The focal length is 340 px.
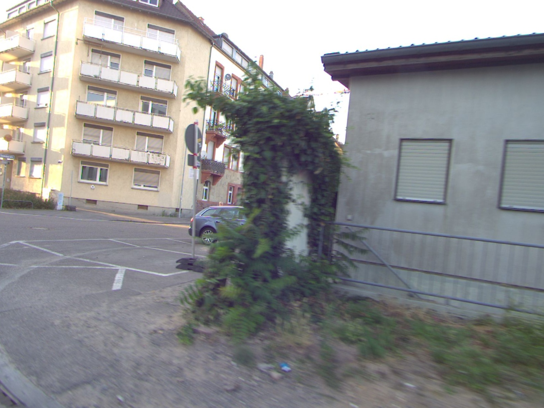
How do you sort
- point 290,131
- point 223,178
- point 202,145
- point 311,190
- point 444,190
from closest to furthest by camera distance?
point 290,131 → point 311,190 → point 444,190 → point 202,145 → point 223,178

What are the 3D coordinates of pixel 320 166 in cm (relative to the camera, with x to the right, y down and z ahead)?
(64, -47, 442)

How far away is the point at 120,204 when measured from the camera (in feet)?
87.7

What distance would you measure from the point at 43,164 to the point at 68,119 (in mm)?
4537

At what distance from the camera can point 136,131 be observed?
27.0 m

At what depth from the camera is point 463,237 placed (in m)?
4.34

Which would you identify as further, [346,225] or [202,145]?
[202,145]

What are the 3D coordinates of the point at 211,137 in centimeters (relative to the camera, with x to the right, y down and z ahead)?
(-555, -587, 3084)

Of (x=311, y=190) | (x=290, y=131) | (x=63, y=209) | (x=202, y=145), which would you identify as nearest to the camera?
(x=290, y=131)

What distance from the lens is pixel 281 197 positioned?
390 centimetres

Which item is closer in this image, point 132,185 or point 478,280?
point 478,280

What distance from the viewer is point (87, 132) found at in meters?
26.1

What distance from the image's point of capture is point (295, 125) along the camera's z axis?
3.72m

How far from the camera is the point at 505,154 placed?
17.0ft

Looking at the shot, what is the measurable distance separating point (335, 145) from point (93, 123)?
1046 inches

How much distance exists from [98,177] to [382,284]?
26034 mm

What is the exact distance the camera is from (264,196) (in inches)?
151

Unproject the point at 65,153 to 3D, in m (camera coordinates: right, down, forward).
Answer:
(-15.76, -3.69, 25.52)

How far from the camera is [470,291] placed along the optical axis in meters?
5.21

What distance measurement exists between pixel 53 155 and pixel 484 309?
98.1 ft

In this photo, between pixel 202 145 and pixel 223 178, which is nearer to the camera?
pixel 202 145

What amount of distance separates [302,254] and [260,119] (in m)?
1.94

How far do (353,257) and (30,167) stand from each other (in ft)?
103
